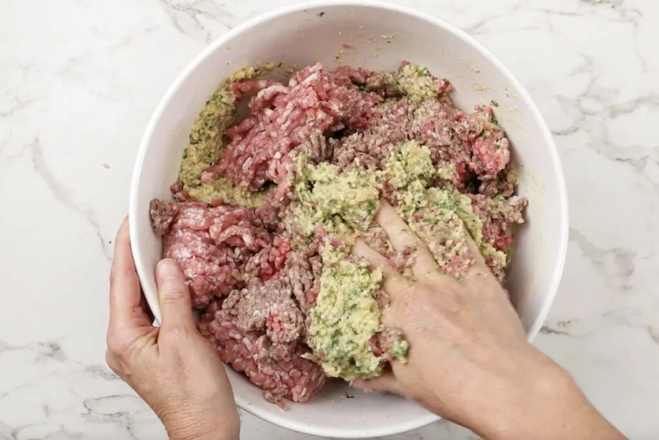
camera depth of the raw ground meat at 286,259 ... 22.2in
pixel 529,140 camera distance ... 22.3in
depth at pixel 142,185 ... 21.4in
